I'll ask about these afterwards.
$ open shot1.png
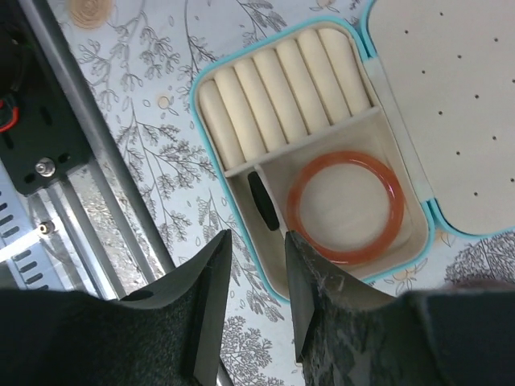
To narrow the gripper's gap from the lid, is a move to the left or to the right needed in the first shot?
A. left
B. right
B.
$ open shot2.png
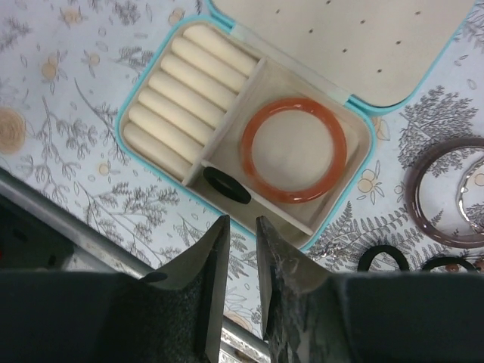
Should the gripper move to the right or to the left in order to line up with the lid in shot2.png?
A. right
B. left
A.
